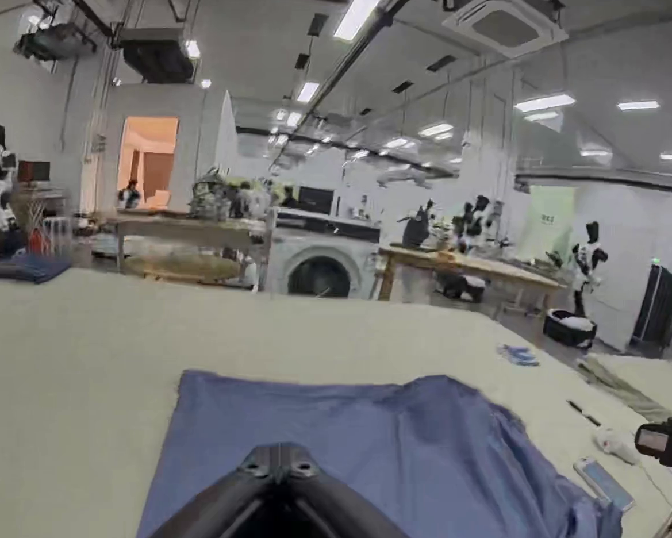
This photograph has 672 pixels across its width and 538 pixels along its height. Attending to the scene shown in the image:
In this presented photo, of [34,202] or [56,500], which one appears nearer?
[56,500]

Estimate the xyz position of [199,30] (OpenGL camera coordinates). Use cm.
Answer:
(-302.5, 607.1, -632.5)

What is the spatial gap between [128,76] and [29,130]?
2.38 m

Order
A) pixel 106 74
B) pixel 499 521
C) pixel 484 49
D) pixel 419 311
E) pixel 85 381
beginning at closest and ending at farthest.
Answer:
pixel 499 521
pixel 85 381
pixel 419 311
pixel 106 74
pixel 484 49

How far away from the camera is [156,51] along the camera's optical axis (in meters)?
4.09

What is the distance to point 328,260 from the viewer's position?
1774 mm

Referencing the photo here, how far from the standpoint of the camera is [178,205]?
5.89 m

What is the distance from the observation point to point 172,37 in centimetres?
395.5

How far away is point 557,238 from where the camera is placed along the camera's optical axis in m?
4.55

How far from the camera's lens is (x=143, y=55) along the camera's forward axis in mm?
4078

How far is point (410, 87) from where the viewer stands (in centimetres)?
911.4

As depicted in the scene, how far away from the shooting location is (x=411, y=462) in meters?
0.44

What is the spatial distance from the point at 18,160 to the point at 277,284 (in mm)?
5131

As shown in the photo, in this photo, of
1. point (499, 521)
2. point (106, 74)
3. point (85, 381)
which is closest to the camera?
point (499, 521)

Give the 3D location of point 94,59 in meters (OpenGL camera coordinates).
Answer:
(-4.151, 4.091, -4.126)

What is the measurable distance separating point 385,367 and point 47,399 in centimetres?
69.6

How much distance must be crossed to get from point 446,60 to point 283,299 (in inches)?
337.41

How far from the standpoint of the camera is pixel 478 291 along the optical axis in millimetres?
4631

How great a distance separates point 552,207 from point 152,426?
602.7cm

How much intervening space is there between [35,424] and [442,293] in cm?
490.4

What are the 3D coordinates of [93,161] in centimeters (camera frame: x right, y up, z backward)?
(-443.0, 218.3, -482.0)

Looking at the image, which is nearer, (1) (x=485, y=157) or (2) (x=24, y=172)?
(2) (x=24, y=172)

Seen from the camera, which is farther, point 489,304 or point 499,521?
point 489,304
